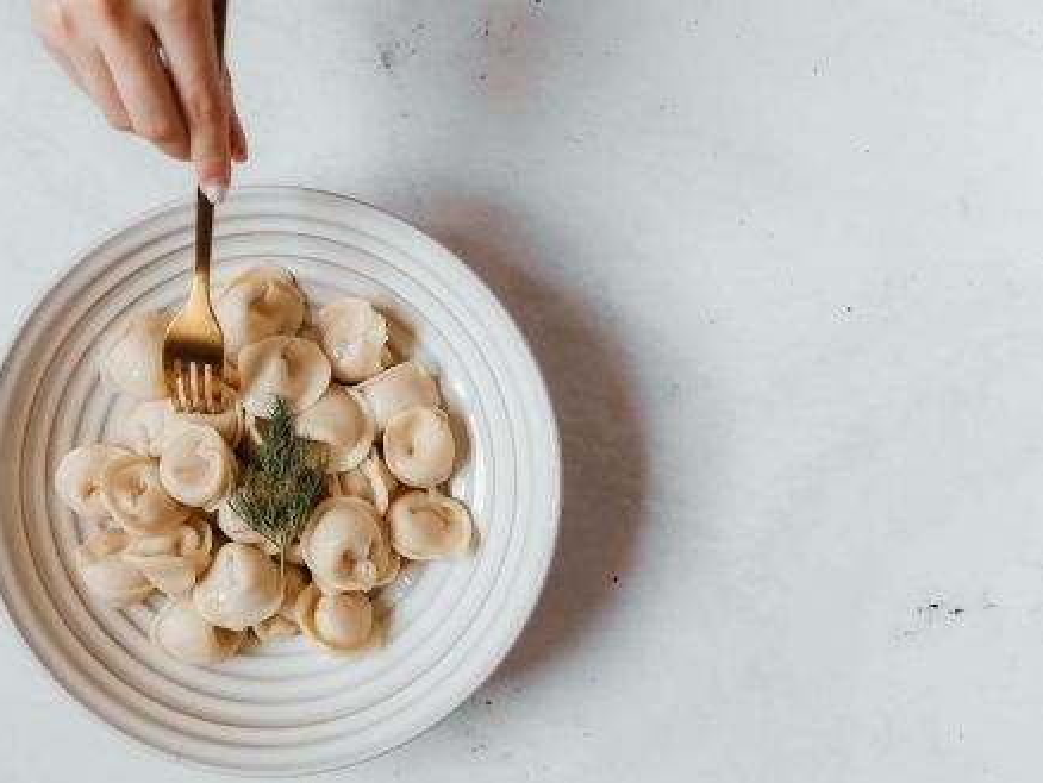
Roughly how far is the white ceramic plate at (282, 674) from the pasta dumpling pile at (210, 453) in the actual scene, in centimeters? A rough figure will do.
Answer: 10
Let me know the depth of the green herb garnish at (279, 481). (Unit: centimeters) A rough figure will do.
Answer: 83
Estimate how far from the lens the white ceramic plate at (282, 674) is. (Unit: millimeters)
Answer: 843
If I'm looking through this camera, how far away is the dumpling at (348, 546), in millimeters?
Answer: 816
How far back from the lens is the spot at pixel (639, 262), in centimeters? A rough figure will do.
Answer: 88
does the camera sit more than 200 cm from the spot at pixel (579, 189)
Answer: no
